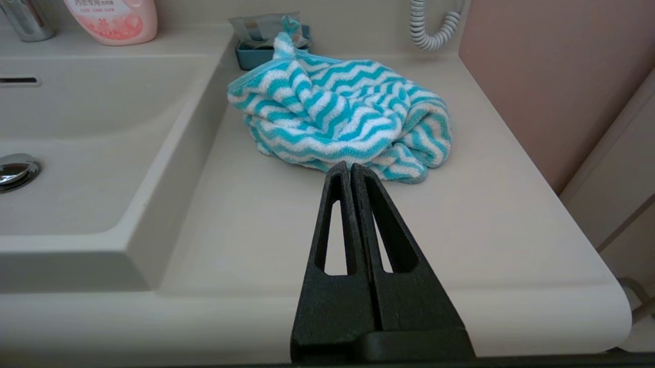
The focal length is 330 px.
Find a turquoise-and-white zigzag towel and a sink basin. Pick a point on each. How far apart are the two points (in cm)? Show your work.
Turquoise-and-white zigzag towel: pixel (335, 110), depth ≈ 30.7 cm
Sink basin: pixel (112, 113), depth ≈ 47.3 cm
Gap across the image ≈ 32.2 cm
Depth gap = 47.3 − 30.7 = 16.6 cm
Straight-line distance = √(gap across the image² + depth gap²) = √(32.2² + 16.6²) = 36.2 cm
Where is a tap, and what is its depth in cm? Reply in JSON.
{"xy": [42, 29], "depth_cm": 46.8}
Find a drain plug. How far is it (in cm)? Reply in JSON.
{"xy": [19, 165], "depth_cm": 44.3}
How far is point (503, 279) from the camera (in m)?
0.271
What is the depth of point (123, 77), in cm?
45.0
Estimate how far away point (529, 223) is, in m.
0.308
